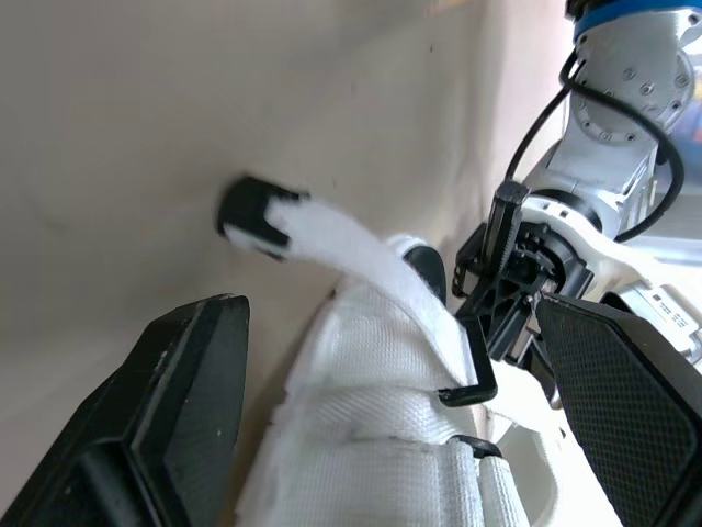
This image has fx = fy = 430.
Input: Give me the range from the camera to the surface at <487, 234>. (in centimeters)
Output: 19.9 cm.
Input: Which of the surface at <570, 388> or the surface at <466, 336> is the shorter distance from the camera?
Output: The surface at <570, 388>.
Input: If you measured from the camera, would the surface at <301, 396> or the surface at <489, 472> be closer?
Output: The surface at <489, 472>.
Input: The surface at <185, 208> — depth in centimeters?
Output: 9.6 cm.
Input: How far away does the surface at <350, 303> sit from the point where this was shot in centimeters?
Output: 14.2 cm.
